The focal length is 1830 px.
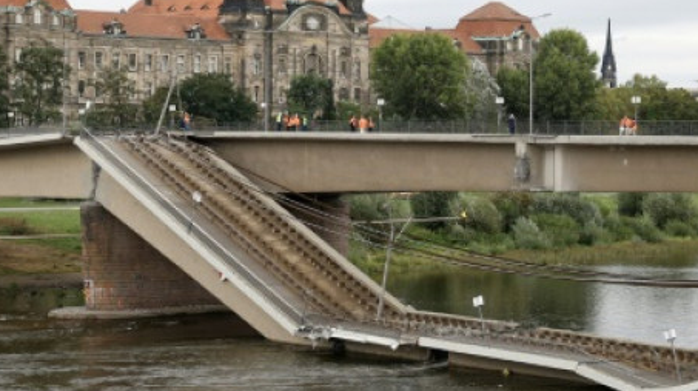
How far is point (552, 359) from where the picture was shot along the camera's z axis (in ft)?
193

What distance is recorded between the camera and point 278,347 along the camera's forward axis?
68865 mm

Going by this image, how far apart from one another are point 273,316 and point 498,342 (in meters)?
10.8

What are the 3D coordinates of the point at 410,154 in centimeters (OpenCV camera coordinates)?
(254, -168, 7537)

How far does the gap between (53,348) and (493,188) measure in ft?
59.5

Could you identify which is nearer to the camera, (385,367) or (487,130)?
(385,367)

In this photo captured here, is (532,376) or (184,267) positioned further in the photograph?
(184,267)

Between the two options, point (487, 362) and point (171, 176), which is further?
point (171, 176)

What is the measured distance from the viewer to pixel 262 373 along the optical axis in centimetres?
6215

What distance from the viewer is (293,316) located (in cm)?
6907

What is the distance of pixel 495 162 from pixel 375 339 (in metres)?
10.8

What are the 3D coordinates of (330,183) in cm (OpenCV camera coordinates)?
(-81, -50, 7980)

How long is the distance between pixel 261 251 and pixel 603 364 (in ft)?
63.9

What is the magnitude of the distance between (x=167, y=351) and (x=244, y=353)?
3232 mm

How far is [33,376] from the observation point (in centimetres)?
6217

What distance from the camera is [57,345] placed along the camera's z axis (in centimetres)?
7064

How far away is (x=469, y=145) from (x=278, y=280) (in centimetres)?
932

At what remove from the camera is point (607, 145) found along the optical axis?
6784cm

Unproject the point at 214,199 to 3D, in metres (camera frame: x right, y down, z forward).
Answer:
(-5.69, 0.16, 77.71)

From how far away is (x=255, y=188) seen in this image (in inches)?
3132

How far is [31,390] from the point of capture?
5924cm
